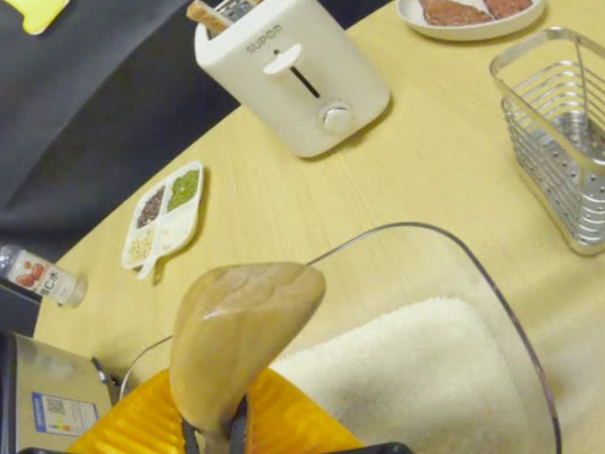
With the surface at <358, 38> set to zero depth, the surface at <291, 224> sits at -10.2 centimeters.
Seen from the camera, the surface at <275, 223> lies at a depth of 36.8 centimeters.
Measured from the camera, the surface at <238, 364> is 8.5 centimeters away.
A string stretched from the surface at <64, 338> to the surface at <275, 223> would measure 45.2 centimeters.
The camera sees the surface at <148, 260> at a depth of 44.6 centimeters.
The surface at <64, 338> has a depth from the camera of 49.5 centimeters.
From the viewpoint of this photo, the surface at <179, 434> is 8.3 centimeters away.
